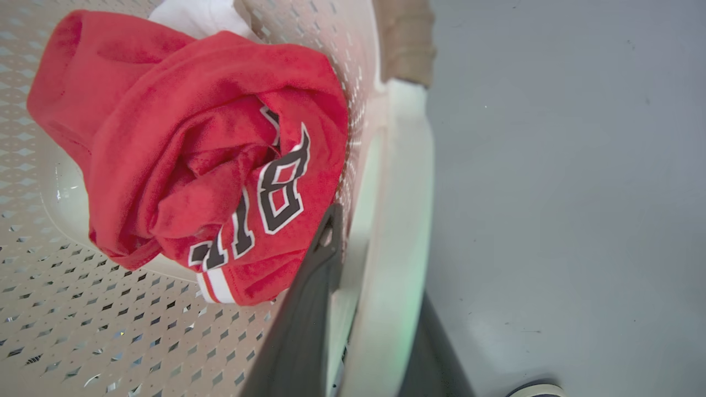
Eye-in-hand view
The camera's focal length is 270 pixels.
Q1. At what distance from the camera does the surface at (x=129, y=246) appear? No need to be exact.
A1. 15 centimeters.

